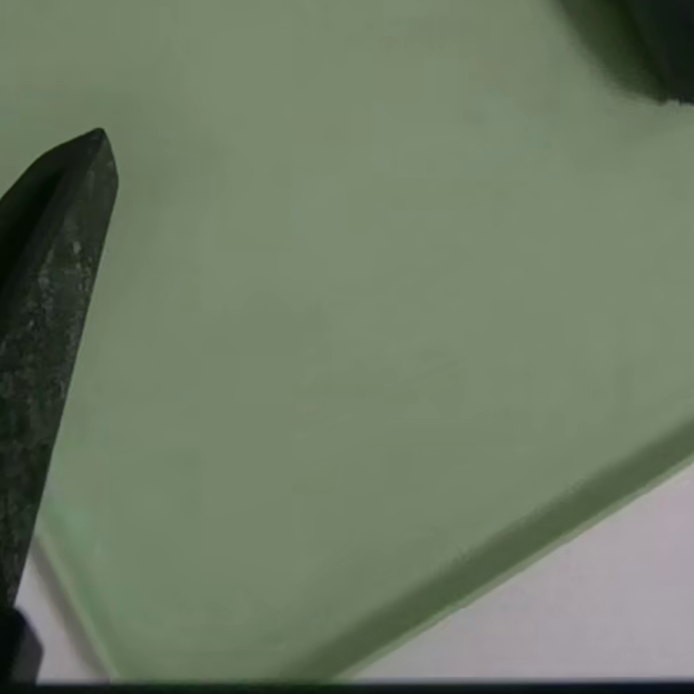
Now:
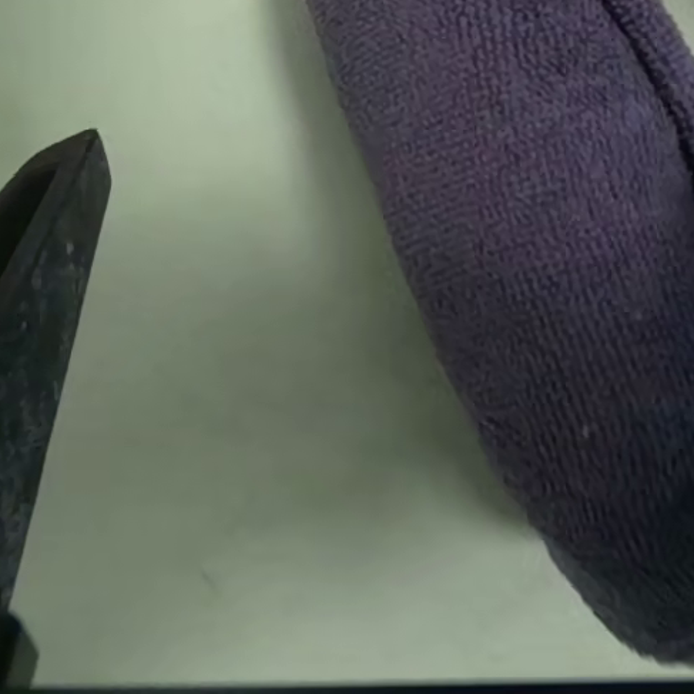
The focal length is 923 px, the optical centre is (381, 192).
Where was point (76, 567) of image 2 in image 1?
[394, 123]
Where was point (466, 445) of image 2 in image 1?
[604, 47]
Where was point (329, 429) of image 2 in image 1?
[530, 39]
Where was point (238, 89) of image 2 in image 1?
out of view
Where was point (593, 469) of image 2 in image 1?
out of view
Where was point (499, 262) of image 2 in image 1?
out of view
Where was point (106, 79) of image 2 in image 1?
out of view
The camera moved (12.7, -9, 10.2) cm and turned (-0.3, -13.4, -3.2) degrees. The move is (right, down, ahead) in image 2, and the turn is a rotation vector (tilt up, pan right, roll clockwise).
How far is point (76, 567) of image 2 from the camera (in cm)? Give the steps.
Match in image 1: (394, 123)
Lens distortion: small
Without the rotation = (394, 123) rotated by (0.3, 13.4, 3.2) degrees = (619, 123)
Disparity in x = 619 - 76 = 543 px
Pixels from centre = 619 - 381 = 238 px
Depth = (focal length × move right - pixels from centre × move ahead) / disparity = (923 × 12.7 - 238 × 10.2) / 543 = (11722.1 - 2427.6) / 543 = 9294.5 / 543 = 17.1 cm
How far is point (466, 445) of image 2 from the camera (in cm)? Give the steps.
Match in image 1: (604, 47)
Lens distortion: small
Without the rotation = (604, 47) rotated by (0.3, 13.4, 3.2) degrees = (860, 49)
Disparity in y = 49 - 445 = -396 px
Pixels from centre = 49 - 192 = -143 px
Depth = (focal length × move down - pixels from centre × move ahead) / disparity = (923 × (-9) - (-143) × 10.2) / (-396) = (-8307 - (-1458.6)) / (-396) = -6848.4 / (-396) = 17.3 cm
